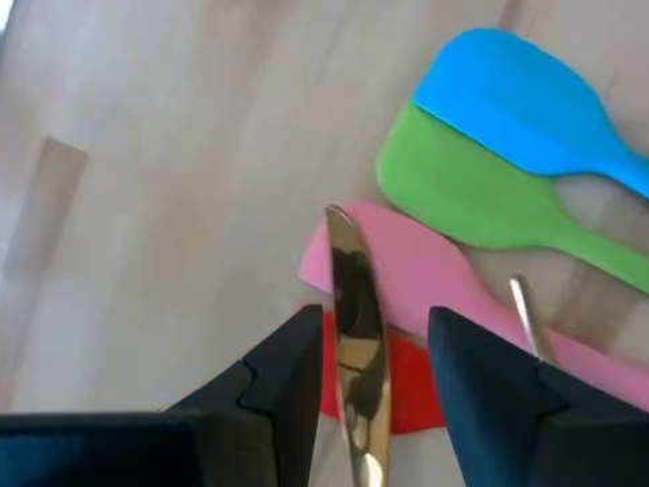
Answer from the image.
**Question:** Please find the distance between the pink spoon and the gripper's fingertips. Measure in inches.
**Answer:** 2.3 inches

**Question:** Left or right of the gripper: the blue spatula at (502, 92)?
**Answer:** right

**Question:** Determine the axial distance between the fingertips and the blue spatula at (502, 92). Measure in inches.
**Answer:** 2.6 inches

**Question:** The blue spatula at (502, 92) relative to the end effector axis, up/down, as seen from the wrist camera? Measure in inches.
**Answer:** up by 2.1 inches

